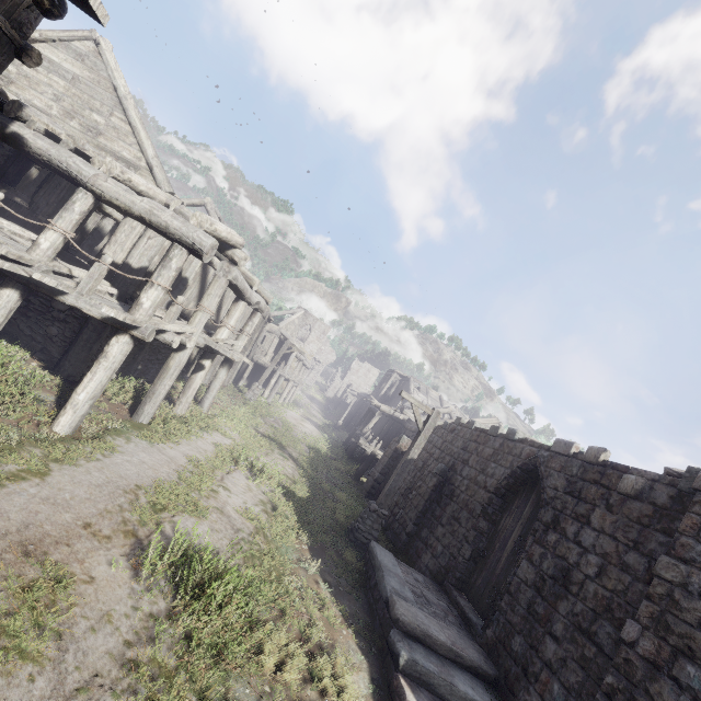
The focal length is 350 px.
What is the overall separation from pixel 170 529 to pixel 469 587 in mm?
7767

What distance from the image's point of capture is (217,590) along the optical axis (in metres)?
4.95

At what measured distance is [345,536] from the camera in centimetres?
1054

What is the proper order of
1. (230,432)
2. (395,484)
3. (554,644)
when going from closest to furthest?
1. (554,644)
2. (395,484)
3. (230,432)

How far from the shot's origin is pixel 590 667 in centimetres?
550

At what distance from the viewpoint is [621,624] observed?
5480mm

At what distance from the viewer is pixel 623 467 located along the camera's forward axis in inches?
274

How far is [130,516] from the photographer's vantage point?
546 centimetres

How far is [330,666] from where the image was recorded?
5164 millimetres

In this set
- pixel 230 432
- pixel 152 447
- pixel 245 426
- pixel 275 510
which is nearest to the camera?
pixel 152 447

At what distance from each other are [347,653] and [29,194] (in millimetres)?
13302

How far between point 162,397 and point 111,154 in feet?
23.4

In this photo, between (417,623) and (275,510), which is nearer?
(417,623)

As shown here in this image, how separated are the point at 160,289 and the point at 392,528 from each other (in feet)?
37.6

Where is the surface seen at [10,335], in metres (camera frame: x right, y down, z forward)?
(-8.79, -0.38, 9.05)

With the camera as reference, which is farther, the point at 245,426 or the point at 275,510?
the point at 245,426

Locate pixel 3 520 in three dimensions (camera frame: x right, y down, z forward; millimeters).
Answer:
(-4122, 2025, 4168)

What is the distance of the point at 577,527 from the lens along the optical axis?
709 cm

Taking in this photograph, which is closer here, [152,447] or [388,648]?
[388,648]

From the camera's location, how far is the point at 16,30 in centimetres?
551

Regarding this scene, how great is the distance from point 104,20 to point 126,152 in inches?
309

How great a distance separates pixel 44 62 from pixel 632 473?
18.3 m

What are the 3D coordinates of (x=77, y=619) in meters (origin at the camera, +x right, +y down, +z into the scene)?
(-2.87, 2.82, 3.68)
